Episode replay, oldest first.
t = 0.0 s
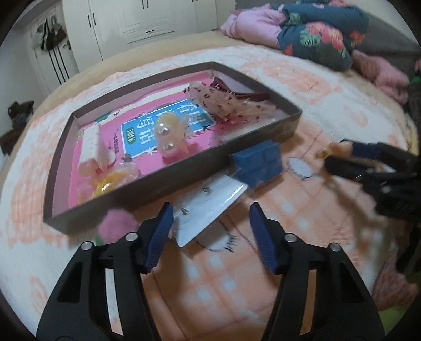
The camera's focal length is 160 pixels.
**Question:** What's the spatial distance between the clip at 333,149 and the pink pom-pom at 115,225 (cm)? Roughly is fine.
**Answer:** 19

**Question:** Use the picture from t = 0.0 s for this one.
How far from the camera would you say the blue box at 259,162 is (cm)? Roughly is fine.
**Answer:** 13

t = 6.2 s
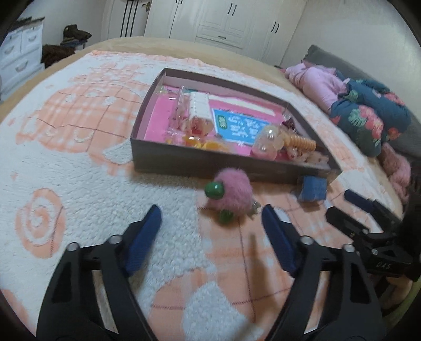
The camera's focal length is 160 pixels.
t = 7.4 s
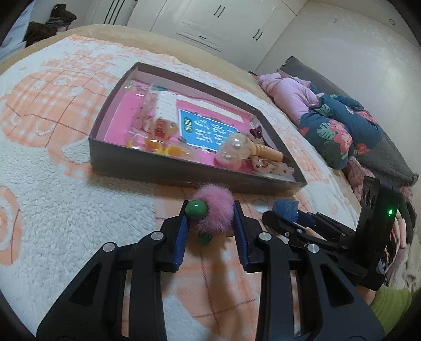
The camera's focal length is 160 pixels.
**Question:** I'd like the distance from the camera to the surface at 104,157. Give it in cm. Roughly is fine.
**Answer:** 11

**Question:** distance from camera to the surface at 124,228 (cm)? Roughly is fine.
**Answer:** 10

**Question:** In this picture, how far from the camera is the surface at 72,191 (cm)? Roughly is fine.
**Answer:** 9

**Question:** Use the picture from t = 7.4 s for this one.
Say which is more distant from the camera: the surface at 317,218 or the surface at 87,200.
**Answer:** surface at 317,218

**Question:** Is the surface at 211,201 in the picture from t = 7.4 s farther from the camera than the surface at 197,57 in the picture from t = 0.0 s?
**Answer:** nope

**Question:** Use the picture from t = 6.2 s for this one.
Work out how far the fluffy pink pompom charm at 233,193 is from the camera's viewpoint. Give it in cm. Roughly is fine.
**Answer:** 12

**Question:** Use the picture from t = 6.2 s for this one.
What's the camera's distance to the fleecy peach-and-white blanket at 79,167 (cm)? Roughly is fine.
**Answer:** 12

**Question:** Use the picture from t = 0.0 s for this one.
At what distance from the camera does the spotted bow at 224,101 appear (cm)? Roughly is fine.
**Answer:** 17

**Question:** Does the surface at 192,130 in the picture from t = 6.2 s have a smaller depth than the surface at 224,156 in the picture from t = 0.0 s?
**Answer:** nope

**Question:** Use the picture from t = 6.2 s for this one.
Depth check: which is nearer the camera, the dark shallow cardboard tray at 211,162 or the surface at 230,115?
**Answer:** dark shallow cardboard tray at 211,162

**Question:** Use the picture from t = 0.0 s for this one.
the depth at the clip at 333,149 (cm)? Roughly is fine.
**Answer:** 12

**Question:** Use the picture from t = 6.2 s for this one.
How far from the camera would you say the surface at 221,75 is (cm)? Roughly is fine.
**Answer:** 43

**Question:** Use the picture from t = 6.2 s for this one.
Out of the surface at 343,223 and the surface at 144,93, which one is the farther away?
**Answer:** surface at 144,93

